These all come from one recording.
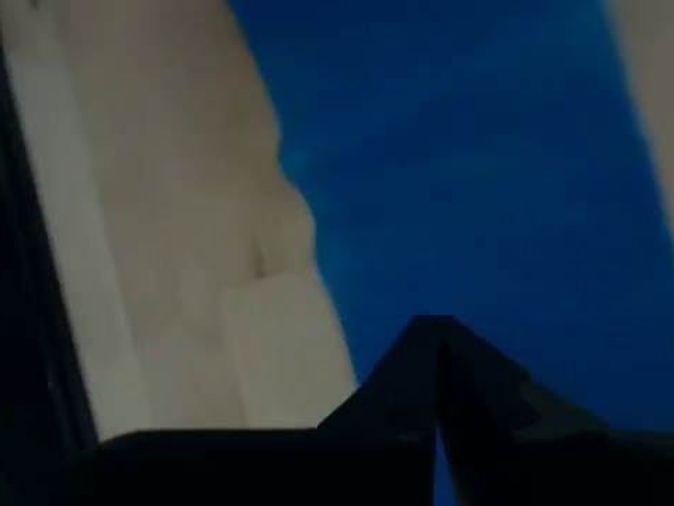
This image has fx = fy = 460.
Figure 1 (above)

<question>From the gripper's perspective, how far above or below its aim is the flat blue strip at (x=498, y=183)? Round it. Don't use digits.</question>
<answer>up by three centimetres</answer>
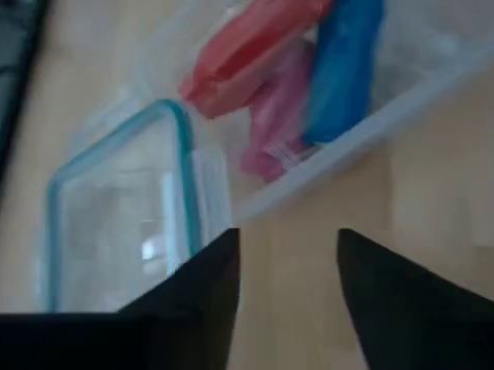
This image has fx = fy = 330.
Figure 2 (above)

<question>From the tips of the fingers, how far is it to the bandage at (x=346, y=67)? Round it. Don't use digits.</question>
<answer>fifteen centimetres</answer>
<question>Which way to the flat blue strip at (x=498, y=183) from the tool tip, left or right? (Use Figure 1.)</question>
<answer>right</answer>
